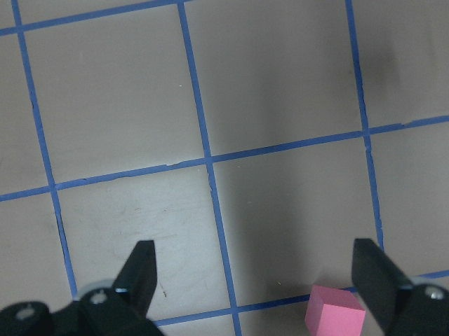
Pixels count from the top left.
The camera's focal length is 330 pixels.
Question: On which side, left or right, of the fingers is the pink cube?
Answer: right

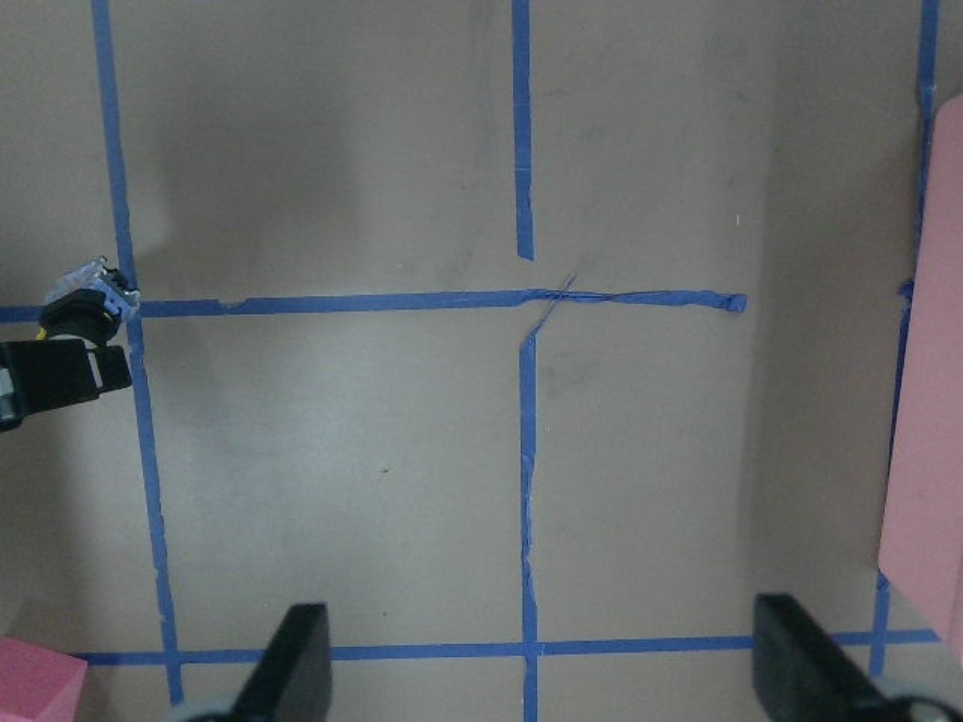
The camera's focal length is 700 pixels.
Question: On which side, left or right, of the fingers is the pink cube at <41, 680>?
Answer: left

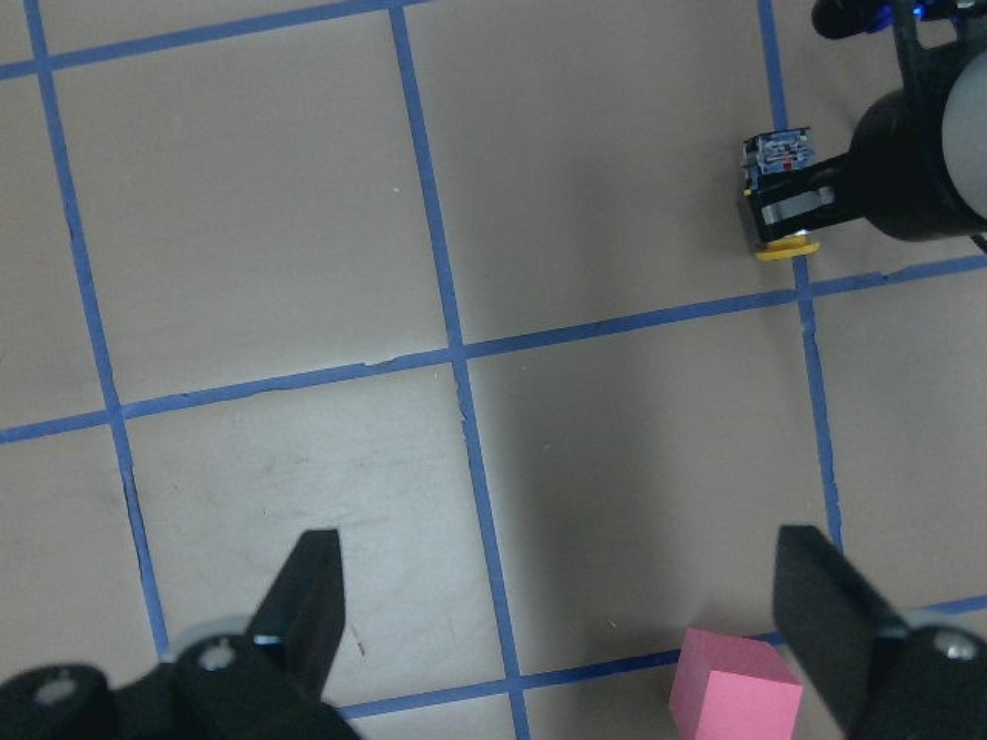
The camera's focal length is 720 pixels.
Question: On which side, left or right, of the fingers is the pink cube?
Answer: right

